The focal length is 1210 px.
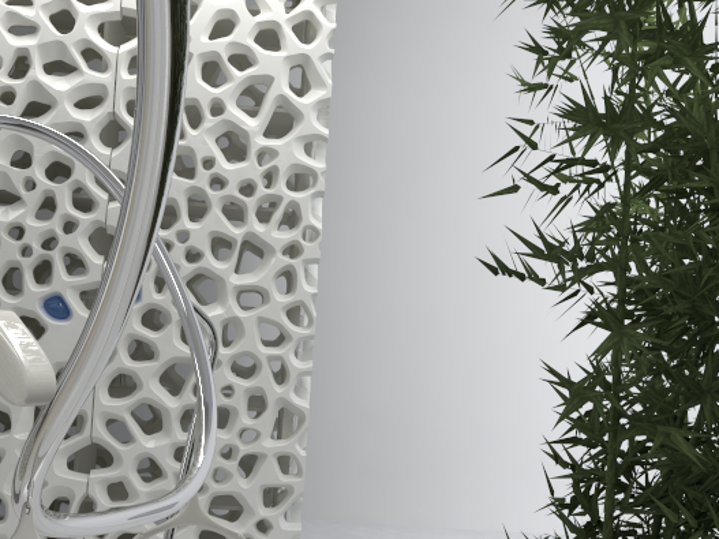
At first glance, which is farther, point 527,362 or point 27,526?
point 527,362

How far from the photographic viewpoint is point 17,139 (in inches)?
219

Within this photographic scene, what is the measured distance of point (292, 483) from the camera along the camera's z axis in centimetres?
560

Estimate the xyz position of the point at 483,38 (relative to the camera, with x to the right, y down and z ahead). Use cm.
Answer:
(82, -152, 805)

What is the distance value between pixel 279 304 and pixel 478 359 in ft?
8.75

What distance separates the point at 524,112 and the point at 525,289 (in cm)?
117

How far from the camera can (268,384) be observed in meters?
5.60

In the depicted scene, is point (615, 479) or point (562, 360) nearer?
point (615, 479)

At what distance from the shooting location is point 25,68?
667cm

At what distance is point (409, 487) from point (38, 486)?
18.9 ft

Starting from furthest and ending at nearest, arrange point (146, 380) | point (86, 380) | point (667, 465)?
point (146, 380) → point (667, 465) → point (86, 380)

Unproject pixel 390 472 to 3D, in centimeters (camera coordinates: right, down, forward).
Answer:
(21, 134, 792)

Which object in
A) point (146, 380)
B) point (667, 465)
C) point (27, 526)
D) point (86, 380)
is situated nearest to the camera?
point (86, 380)

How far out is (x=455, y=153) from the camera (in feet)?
26.3

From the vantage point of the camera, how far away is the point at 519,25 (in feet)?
26.5

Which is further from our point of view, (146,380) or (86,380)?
(146,380)

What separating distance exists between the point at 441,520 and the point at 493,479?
44cm

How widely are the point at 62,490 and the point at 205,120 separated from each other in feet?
6.02

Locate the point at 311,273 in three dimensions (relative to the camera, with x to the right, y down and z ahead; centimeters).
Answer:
(-23, 2, 580)

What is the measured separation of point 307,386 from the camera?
5760 mm

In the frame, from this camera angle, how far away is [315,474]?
7.87 metres

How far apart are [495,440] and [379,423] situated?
2.55ft

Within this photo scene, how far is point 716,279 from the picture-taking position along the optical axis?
2.97 meters
